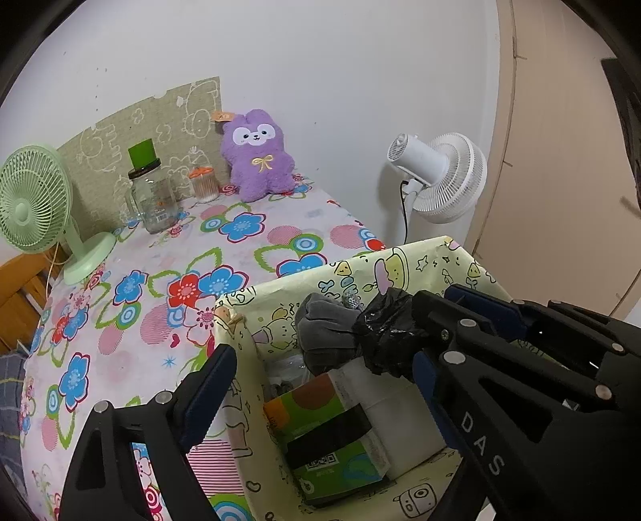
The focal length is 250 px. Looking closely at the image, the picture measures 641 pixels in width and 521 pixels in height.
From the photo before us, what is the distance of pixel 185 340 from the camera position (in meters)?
0.240

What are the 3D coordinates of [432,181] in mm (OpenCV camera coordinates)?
(302, -271, 593)

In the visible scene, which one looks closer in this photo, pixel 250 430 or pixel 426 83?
pixel 250 430

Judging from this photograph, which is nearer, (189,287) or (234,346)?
(234,346)

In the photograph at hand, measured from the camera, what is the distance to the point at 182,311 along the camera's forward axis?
0.269 m

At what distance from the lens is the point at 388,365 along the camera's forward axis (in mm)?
124

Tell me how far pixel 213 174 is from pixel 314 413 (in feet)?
1.690

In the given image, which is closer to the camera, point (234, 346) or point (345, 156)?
point (234, 346)

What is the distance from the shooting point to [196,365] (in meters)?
0.218

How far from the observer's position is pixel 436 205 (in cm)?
59.0

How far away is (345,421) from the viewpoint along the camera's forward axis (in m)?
0.120

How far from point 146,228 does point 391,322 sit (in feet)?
1.639

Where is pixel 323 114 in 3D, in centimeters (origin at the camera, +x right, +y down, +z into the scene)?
(0.2, -43.1, 53.8)

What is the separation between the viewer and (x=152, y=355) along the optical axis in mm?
224

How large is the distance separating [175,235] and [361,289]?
0.383 m

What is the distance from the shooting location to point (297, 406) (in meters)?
0.130

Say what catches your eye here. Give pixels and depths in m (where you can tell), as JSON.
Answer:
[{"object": "floral tablecloth table", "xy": [160, 249], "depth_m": 0.372}, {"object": "green tissue pack", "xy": [333, 445], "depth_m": 0.114}, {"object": "green desk fan", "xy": [36, 208]}, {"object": "white floor fan", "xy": [440, 176], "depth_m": 0.576}, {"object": "yellow cartoon-print fabric bin", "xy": [360, 264], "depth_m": 0.172}, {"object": "purple plush bunny", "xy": [259, 156], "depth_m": 0.434}]

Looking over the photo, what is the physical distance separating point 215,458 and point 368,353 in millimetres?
161
